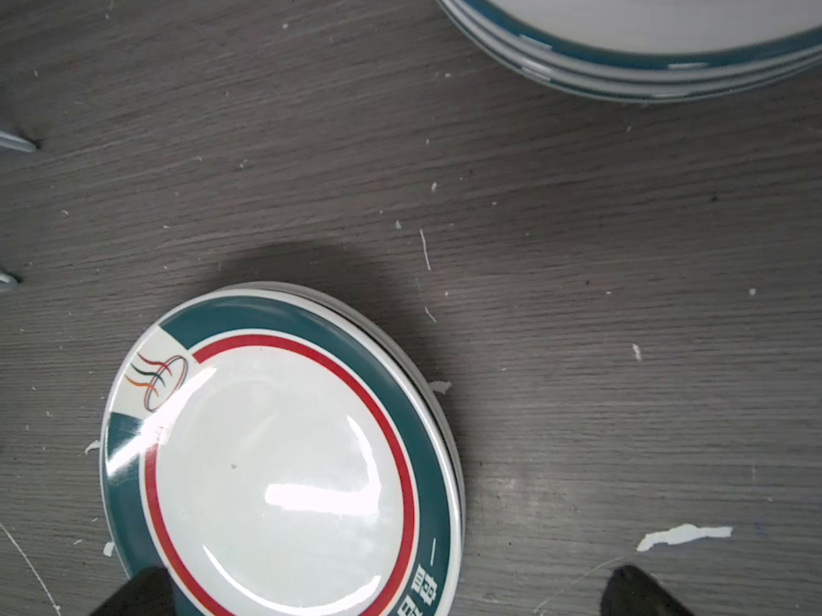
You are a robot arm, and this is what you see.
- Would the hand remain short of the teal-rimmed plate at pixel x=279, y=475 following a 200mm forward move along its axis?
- No.
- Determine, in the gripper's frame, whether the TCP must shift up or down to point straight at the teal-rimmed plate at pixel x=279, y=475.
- Down.
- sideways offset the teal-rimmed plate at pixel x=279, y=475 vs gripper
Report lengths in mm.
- 54mm left.
